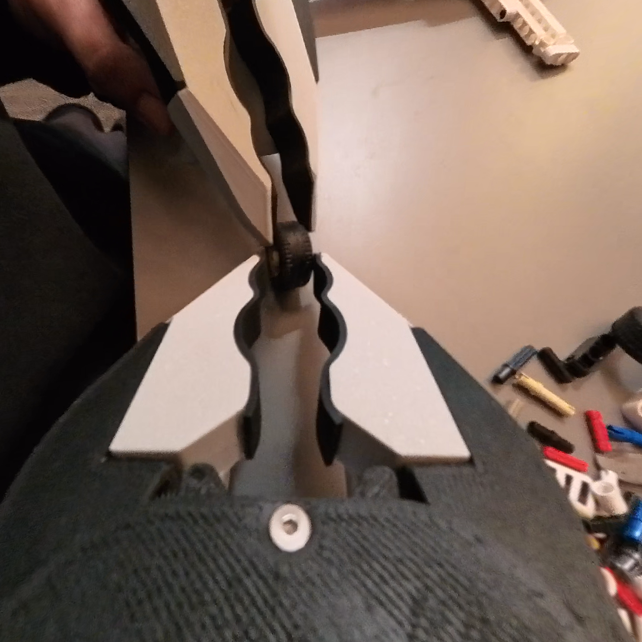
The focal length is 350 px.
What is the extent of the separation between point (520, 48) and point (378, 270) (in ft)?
0.634

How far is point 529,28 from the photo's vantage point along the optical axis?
0.705ft

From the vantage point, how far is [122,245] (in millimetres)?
176

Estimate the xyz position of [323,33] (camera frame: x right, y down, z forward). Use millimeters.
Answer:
(2, -197, 219)

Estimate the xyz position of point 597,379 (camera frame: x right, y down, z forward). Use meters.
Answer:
(0.120, 0.024, 0.167)

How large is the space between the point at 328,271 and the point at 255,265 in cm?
2.5

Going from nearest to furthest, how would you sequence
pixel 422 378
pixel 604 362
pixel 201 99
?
pixel 422 378, pixel 201 99, pixel 604 362

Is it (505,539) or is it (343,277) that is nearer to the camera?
(505,539)

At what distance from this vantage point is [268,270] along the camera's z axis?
148 millimetres

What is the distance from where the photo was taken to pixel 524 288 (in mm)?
177

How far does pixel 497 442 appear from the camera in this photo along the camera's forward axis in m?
0.071

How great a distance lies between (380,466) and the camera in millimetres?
65

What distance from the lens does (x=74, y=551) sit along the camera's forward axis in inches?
1.90

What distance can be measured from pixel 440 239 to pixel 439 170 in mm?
44

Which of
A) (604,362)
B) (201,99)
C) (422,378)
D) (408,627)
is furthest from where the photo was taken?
(604,362)

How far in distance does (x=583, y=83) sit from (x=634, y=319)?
16.5 centimetres

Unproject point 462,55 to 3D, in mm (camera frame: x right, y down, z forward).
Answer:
(92, -174, 219)

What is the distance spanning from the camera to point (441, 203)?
0.188 meters

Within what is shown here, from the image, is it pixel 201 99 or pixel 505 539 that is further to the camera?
pixel 201 99

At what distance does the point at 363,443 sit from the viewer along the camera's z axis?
71mm

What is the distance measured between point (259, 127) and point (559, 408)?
177 mm

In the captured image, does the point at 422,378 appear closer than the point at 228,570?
No
